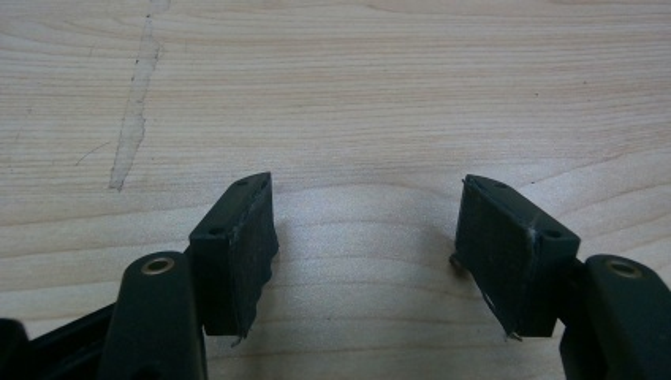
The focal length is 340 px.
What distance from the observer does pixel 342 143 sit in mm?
127

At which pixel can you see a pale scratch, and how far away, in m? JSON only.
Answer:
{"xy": [135, 119], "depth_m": 0.133}

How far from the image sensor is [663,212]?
114 mm

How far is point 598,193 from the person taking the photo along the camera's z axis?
0.384ft

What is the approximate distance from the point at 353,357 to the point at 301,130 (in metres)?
0.079

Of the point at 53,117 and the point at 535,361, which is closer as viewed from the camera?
the point at 535,361

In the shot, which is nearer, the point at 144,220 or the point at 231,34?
the point at 144,220

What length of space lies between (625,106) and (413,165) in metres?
0.092

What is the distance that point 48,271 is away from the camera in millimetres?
104

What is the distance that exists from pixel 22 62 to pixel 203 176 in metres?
0.105

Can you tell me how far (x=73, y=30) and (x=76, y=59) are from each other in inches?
0.80

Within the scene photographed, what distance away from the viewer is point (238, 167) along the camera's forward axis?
122 mm

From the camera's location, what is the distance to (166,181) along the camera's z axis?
120 mm

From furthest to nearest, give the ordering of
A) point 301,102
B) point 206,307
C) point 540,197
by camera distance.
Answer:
point 301,102 > point 540,197 > point 206,307

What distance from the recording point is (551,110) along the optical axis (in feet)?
0.443

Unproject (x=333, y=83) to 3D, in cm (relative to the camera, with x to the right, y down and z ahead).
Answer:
(-0.1, -4.4, 14.2)

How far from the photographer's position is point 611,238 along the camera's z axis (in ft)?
0.359

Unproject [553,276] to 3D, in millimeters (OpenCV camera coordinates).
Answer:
(42, 17, 66)
